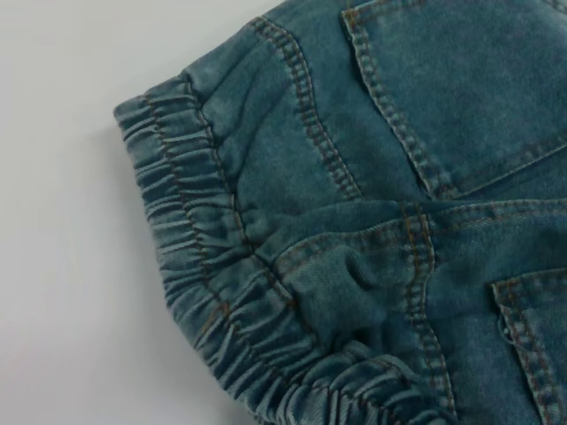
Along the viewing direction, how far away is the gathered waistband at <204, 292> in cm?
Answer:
Estimated at 24.6 cm.
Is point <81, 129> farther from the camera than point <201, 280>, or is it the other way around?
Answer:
Point <81, 129>, it's more distant.
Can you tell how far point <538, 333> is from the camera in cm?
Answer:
Somewhere near 23.3 cm.
